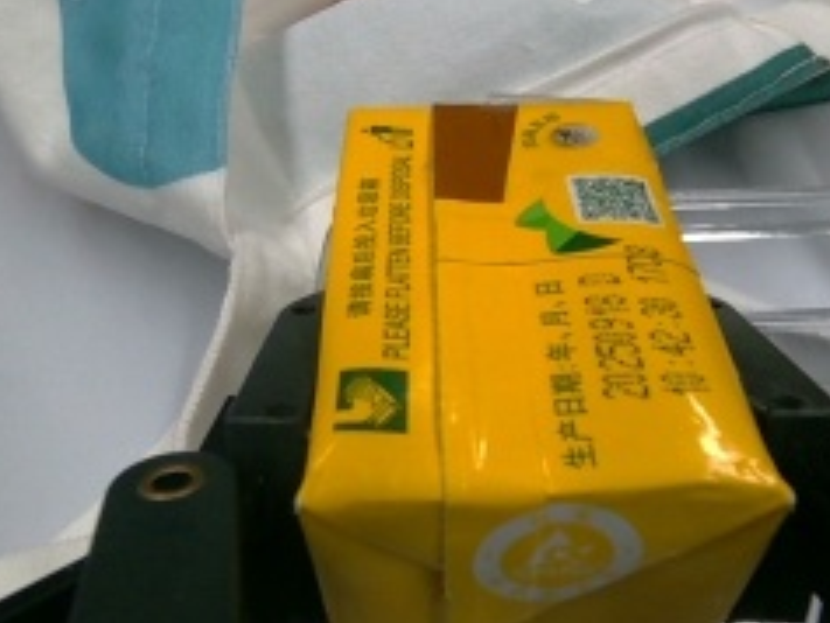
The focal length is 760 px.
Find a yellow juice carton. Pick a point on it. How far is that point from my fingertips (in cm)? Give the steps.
Where the fingertips would meet: pixel (496, 338), depth ~ 11.2 cm
Yellow juice carton: pixel (548, 498), depth ~ 5.7 cm
Ahead = object depth - fingertip depth = 5.7 - 11.2 = -5.5 cm
Right of the fingertips ~ 0.0 cm
Down from the fingertips ~ 0.9 cm
Total distance = sqrt(ahead**2 + right**2 + down**2) = sqrt((-5.5)**2 + 0.0**2 + 0.9**2) = 5.6 cm
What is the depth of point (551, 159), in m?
0.09
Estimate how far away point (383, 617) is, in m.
0.07
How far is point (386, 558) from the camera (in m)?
0.06
